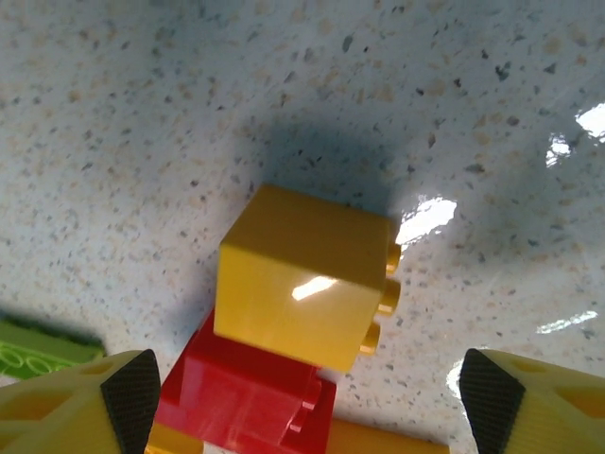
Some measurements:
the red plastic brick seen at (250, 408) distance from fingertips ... 3.8 centimeters
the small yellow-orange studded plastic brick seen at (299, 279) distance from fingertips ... 2.5 centimeters
